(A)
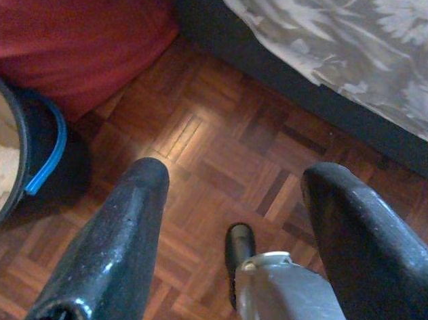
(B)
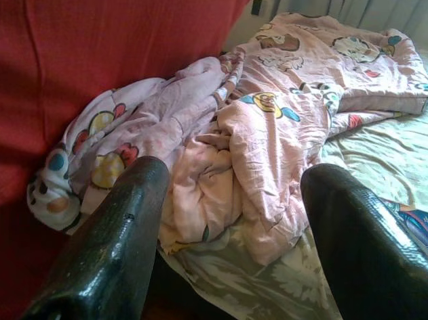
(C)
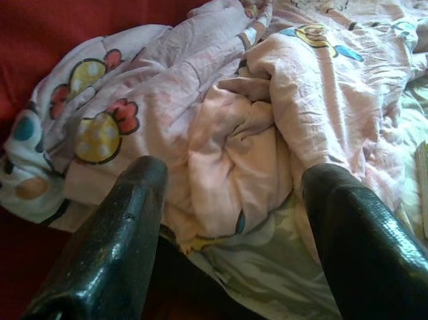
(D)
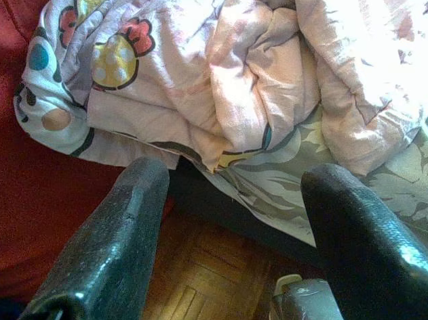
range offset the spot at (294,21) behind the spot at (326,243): 193 millimeters.
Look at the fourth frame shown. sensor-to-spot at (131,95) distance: 298 millimeters.
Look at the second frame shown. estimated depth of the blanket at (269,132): 500 millimeters.
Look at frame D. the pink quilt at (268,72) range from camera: 272 millimeters.
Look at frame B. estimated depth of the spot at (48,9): 307 millimeters.
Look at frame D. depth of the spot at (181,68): 287 millimeters.
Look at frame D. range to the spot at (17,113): 312 millimeters.
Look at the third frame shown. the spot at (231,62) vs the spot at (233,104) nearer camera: The spot at (233,104).
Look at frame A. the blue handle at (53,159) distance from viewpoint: 402 millimeters.
